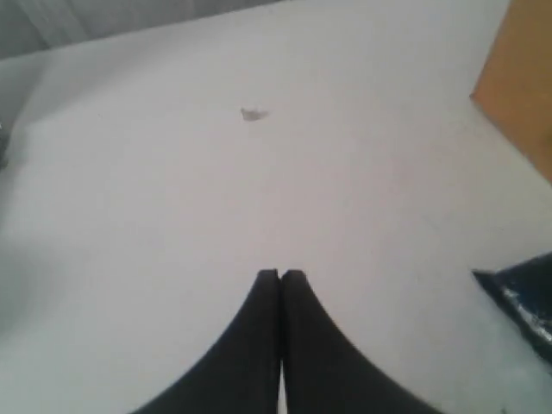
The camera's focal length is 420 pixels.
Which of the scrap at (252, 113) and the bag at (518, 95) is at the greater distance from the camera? the scrap
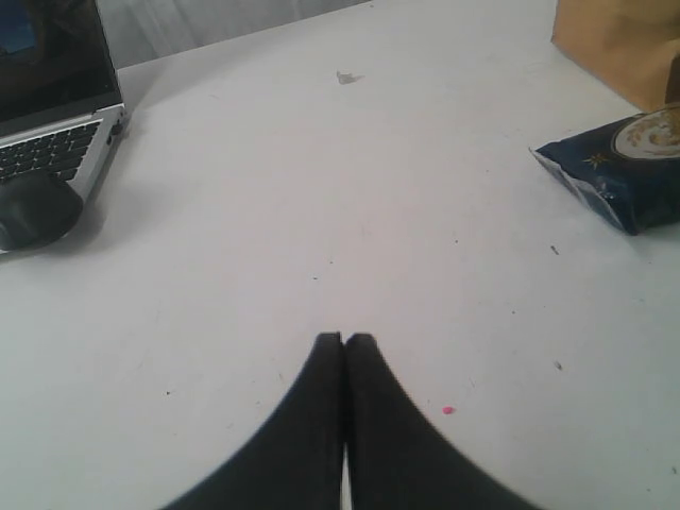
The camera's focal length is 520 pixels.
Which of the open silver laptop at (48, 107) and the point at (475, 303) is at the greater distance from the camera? the open silver laptop at (48, 107)
